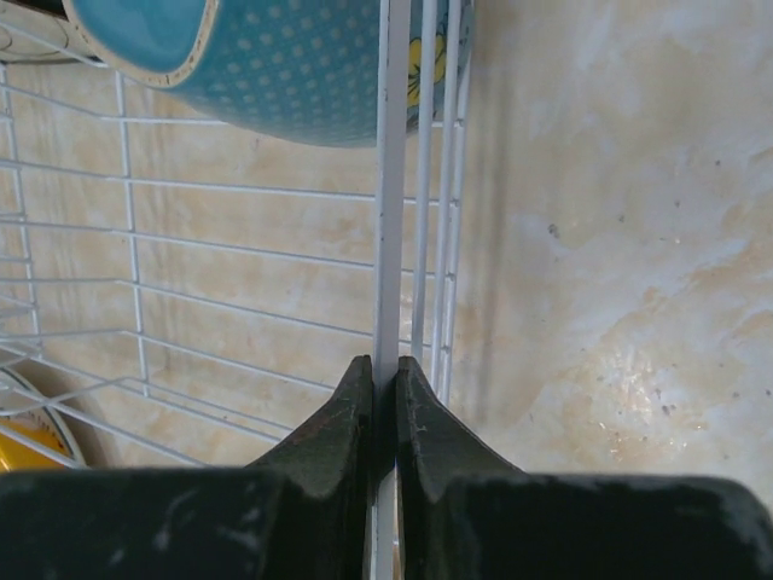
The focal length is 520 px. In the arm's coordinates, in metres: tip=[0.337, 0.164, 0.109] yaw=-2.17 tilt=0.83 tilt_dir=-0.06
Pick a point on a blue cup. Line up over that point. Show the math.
Blue cup: at (265, 61)
Where the gripper would land: (493, 307)
Error right in the picture ≈ -0.012 m
Error up in the picture ≈ 0.076 m
Picture right, in the arm's axes = (cos(yaw), sin(yaw)) = (cos(-2.17), sin(-2.17)) = (-0.564, -0.826)
Picture up, in the arm's axes = (-sin(yaw), cos(yaw)) = (0.826, -0.564)
Move = error right · picture right + error up · picture up = -0.012 · (-0.564, -0.826) + 0.076 · (0.826, -0.564) = (0.070, -0.033) m
New position = tip + move = (0.337, 0.164) + (0.070, -0.033) = (0.407, 0.131) m
Distance to move = √(0.070² + (-0.033)²) = 0.077 m
Lined up before moving (within 0.02 m)? 0.077 ≥ 0.02, so no
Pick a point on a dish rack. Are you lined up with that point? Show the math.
Dish rack: at (73, 256)
Where the gripper would land: (493, 307)
Error right in the picture ≈ -0.303 m
Error up in the picture ≈ 0.005 m
Picture right, in the arm's axes = (cos(yaw), sin(yaw)) = (cos(-2.17), sin(-2.17)) = (-0.564, -0.826)
Picture up, in the arm's axes = (-sin(yaw), cos(yaw)) = (0.826, -0.564)
Move = error right · picture right + error up · picture up = -0.303 · (-0.564, -0.826) + 0.005 · (0.826, -0.564) = (0.175, 0.247) m
New position = tip + move = (0.337, 0.164) + (0.175, 0.247) = (0.512, 0.411) m
Distance to move = √(0.175² + 0.247²) = 0.303 m
Lined up (within 0.02 m)? 0.303 ≥ 0.02, so no
